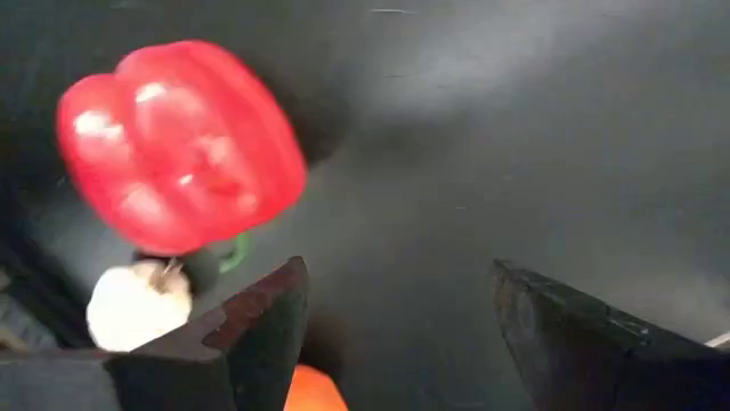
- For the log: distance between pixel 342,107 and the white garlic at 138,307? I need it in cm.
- Roughly 14.2 cm
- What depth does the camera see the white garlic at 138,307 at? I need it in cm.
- Roughly 18.0 cm
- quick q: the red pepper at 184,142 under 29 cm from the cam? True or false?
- True
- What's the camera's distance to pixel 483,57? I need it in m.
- Roughly 0.186 m
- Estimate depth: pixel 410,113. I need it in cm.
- Roughly 19.3 cm
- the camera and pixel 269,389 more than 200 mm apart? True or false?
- False
